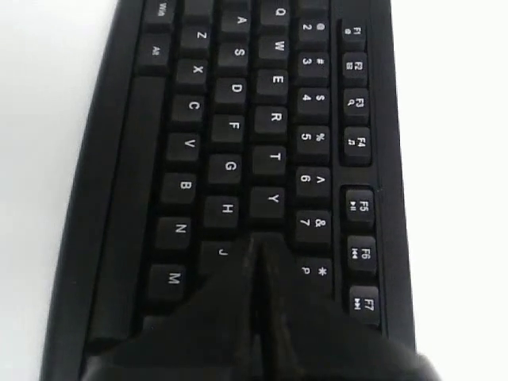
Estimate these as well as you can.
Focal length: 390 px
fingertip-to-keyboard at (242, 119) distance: 8 centimeters
